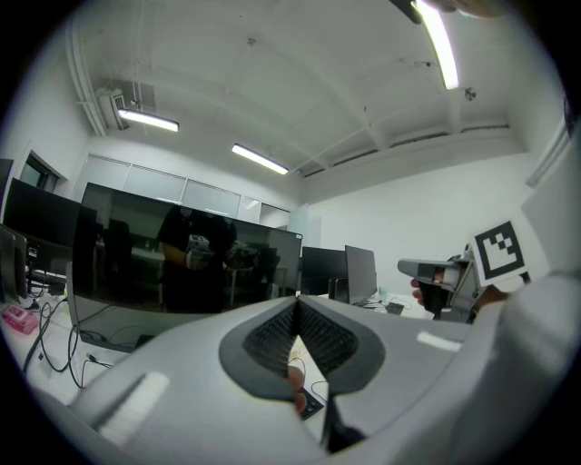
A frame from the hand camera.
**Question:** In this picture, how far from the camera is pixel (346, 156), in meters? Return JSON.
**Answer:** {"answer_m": 2.9}

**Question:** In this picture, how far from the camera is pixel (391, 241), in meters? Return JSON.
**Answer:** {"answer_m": 1.9}

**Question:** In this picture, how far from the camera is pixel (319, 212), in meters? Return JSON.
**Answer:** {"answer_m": 3.2}

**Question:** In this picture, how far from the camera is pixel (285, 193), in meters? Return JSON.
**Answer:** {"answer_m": 3.6}

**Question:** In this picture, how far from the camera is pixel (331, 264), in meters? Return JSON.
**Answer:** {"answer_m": 1.1}

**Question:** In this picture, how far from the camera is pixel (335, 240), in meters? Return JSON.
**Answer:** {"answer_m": 2.8}

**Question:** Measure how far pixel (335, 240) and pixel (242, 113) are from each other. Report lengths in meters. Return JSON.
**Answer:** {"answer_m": 3.0}

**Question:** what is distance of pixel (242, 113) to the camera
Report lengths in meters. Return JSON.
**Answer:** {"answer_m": 1.8}

